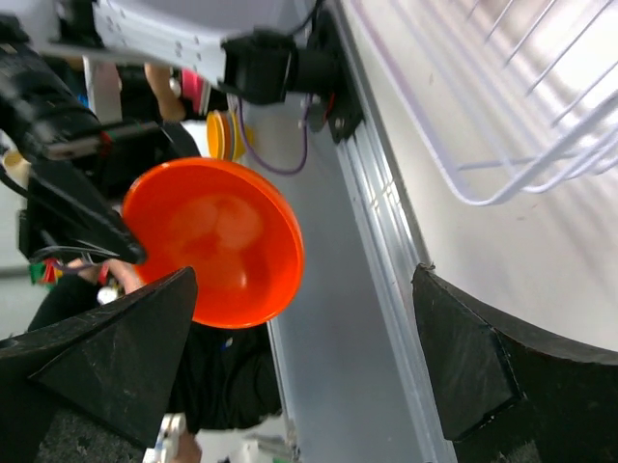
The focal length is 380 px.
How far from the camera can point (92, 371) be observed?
82mm

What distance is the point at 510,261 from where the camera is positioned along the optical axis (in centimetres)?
29.5

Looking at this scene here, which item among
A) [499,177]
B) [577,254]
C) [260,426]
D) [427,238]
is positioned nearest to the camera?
[577,254]

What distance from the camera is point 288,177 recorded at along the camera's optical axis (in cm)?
72.0

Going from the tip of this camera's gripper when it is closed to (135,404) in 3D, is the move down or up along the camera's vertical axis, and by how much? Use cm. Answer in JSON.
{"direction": "down", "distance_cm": 2.8}

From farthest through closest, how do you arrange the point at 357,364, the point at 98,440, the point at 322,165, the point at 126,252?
the point at 322,165, the point at 357,364, the point at 126,252, the point at 98,440

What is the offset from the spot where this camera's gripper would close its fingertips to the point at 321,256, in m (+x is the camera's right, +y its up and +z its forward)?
(0.012, -0.024, 0.459)

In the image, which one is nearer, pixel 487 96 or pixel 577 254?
pixel 577 254

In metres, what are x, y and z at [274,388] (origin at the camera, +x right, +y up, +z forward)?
(-0.111, -0.418, 0.994)

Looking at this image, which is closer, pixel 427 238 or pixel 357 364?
pixel 427 238

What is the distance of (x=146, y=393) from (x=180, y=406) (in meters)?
1.081

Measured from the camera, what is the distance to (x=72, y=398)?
75 millimetres

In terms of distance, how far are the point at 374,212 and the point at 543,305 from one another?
0.737 ft

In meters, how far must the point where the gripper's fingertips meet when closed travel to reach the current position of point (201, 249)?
0.126

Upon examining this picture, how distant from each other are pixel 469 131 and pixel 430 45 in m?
0.103

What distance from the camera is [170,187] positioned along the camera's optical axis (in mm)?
228

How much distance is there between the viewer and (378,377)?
47.4 cm

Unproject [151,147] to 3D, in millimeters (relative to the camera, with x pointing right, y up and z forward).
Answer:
(-125, 62, 285)

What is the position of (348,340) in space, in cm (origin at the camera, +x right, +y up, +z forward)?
(4.4, -15.7, 53.9)

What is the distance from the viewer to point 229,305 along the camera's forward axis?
0.812ft

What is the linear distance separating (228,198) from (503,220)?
213mm

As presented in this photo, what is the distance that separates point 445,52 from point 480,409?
340 millimetres

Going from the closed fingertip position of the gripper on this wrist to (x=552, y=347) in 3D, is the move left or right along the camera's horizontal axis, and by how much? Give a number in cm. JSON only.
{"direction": "right", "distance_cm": 5.1}

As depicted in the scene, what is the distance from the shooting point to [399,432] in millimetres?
438

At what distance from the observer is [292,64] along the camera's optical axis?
1.551ft

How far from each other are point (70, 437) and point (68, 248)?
20.0 cm
